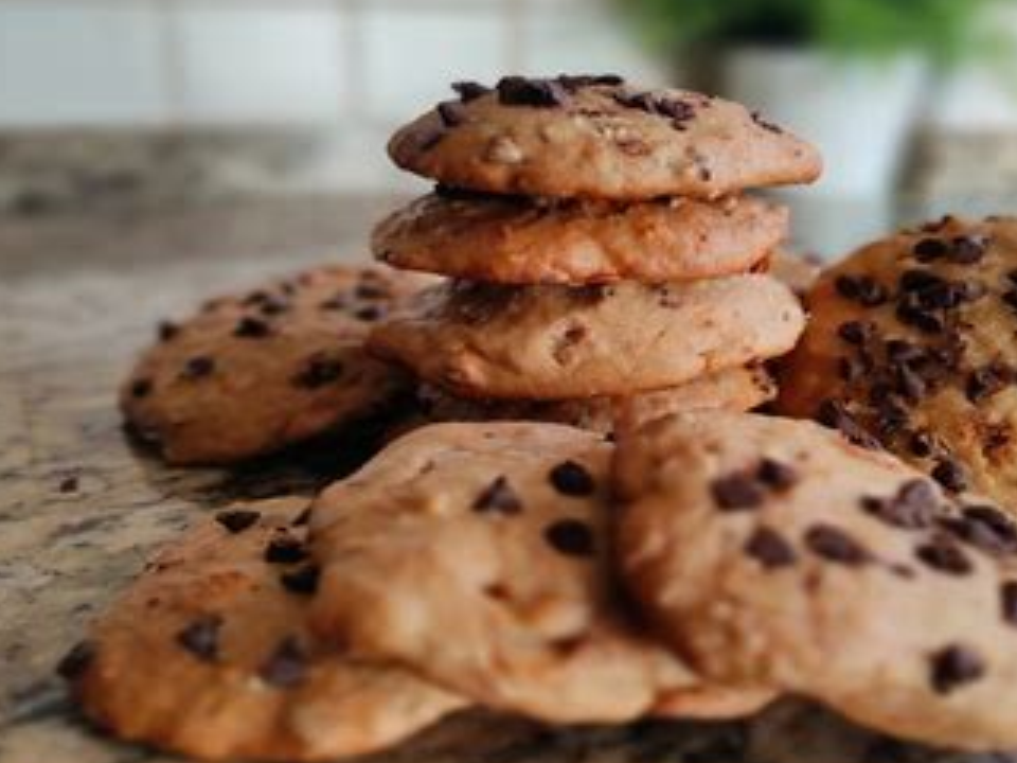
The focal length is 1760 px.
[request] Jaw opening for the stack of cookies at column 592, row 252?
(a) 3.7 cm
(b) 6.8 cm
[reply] (b)
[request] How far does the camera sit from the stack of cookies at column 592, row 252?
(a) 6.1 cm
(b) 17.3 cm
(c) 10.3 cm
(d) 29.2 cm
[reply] (d)
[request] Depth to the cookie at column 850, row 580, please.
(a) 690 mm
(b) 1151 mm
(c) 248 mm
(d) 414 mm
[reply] (c)
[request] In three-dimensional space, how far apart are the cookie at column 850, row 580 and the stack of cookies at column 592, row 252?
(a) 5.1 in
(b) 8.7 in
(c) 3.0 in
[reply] (c)
